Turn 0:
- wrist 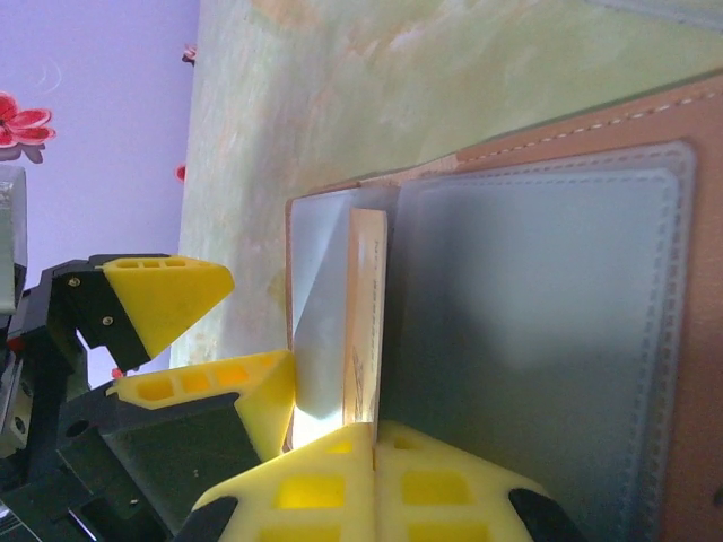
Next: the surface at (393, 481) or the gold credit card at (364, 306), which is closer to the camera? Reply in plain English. Measured from the camera, the closer of the surface at (393, 481) and the gold credit card at (364, 306) is the surface at (393, 481).
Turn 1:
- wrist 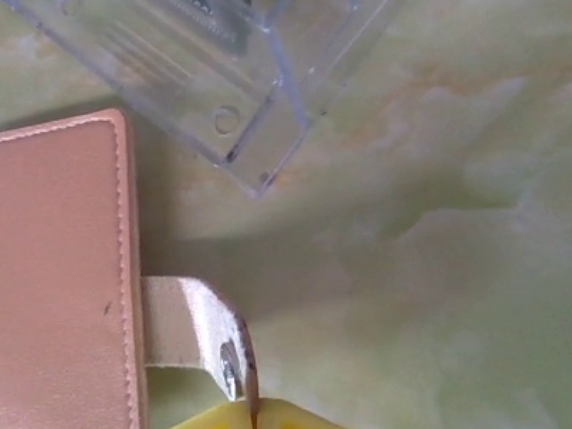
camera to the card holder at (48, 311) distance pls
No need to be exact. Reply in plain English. The depth of the card holder at (48, 311) is 14 centimeters.
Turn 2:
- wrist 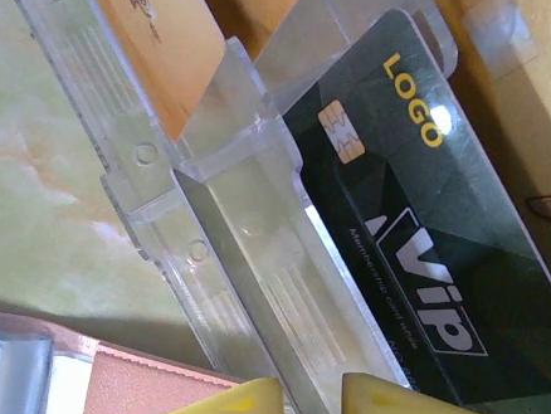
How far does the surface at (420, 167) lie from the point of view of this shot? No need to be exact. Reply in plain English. The surface at (420, 167) has a depth from the camera of 8 centimeters.
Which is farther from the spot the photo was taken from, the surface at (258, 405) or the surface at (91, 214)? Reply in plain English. Looking at the surface at (258, 405) and the surface at (91, 214), the one further back is the surface at (91, 214).
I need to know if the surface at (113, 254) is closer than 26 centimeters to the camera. Yes.
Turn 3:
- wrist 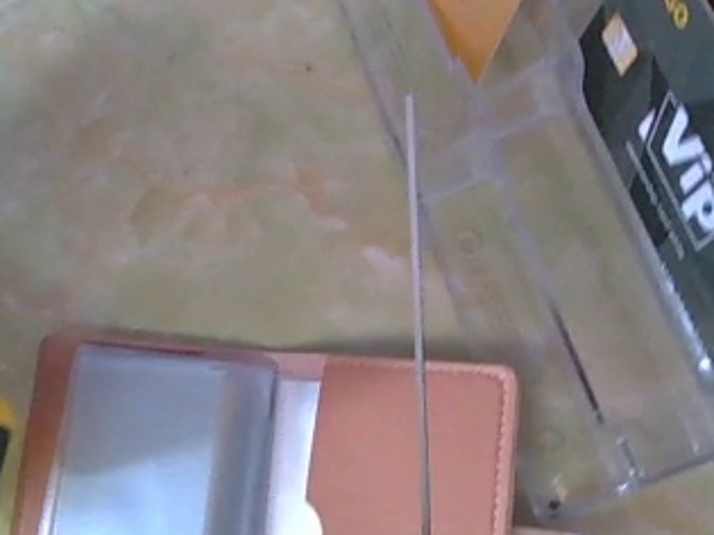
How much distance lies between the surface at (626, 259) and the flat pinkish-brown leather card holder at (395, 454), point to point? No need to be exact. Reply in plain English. From the surface at (626, 259) to the flat pinkish-brown leather card holder at (395, 454) it is 9 centimeters.
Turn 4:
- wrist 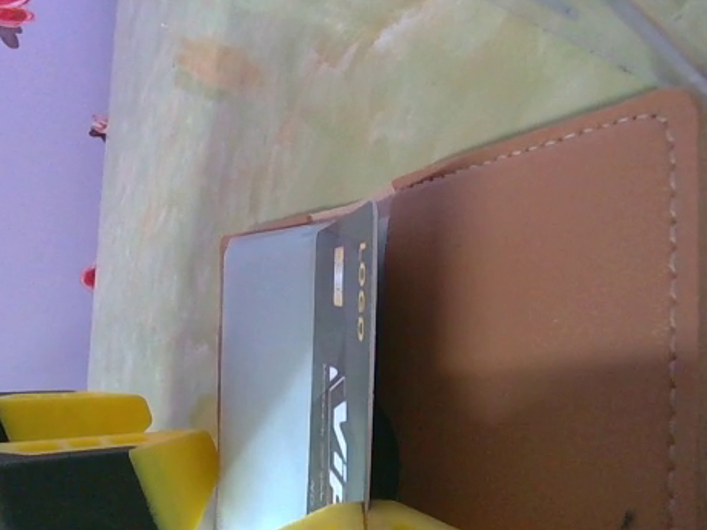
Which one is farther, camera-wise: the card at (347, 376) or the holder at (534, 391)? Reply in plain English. When the card at (347, 376) and the holder at (534, 391) are compared by camera distance, the farther is the card.
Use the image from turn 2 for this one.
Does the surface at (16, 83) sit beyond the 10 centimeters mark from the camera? Yes.
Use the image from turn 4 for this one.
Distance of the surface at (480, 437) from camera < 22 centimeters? Yes.
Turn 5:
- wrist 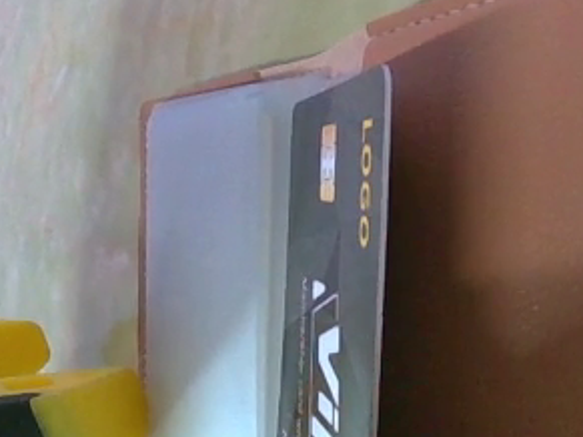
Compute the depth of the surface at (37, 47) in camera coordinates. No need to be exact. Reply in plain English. Looking through the camera, the surface at (37, 47) is about 38 centimeters away.
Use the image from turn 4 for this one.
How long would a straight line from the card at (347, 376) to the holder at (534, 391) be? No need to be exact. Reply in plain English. Between the card at (347, 376) and the holder at (534, 391), the distance is 4 centimeters.
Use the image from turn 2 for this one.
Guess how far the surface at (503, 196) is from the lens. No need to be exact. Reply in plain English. The surface at (503, 196) lies at roughly 7 centimeters from the camera.
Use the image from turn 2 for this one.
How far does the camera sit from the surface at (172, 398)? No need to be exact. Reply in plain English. The camera sees the surface at (172, 398) at a depth of 16 centimeters.
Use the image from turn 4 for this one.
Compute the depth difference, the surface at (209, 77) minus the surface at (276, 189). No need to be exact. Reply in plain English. The surface at (209, 77) is more remote from the camera than the surface at (276, 189) by 9 centimeters.
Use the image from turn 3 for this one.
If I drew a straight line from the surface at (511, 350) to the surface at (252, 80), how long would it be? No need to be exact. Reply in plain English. The straight-line distance between the surface at (511, 350) and the surface at (252, 80) is 13 centimeters.
